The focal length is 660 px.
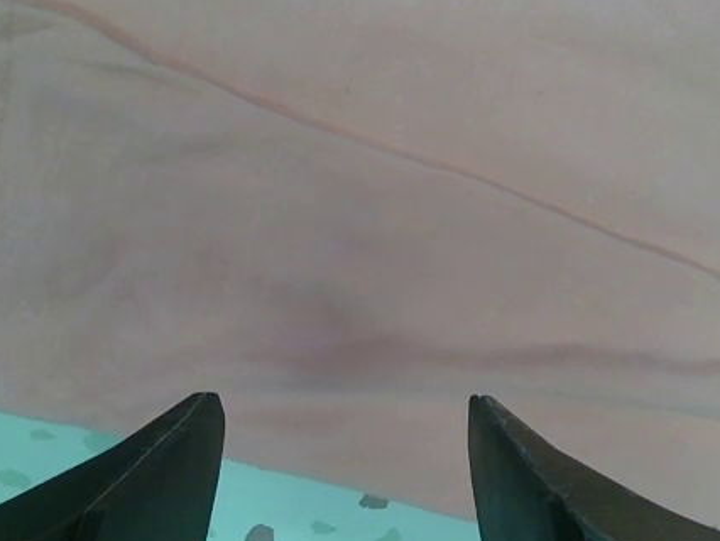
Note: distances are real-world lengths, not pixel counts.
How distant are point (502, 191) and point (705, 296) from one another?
3.10 inches

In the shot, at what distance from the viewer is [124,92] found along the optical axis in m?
0.20

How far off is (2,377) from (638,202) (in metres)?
0.21

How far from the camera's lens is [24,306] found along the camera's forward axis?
21.1cm

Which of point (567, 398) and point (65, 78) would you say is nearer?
point (65, 78)

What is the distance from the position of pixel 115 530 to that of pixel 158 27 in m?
0.15

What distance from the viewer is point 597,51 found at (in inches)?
7.80

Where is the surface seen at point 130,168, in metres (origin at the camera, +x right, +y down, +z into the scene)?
(-0.069, -0.031, 0.203)

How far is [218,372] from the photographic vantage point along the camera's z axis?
0.22 m

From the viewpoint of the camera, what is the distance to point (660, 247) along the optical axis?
212 millimetres

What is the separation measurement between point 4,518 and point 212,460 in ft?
0.19

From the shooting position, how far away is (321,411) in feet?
0.73

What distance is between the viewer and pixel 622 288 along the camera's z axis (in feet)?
0.70

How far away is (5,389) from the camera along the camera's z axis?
0.22 metres

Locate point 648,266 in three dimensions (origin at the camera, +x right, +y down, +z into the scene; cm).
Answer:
(9.5, -0.1, 21.3)

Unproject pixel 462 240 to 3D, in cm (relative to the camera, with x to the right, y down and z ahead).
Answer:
(3.3, -0.9, 21.0)

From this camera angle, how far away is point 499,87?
200 millimetres

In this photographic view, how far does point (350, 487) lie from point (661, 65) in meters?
0.17

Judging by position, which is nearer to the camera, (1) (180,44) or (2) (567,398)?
(1) (180,44)

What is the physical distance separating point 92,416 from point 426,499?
11.8cm
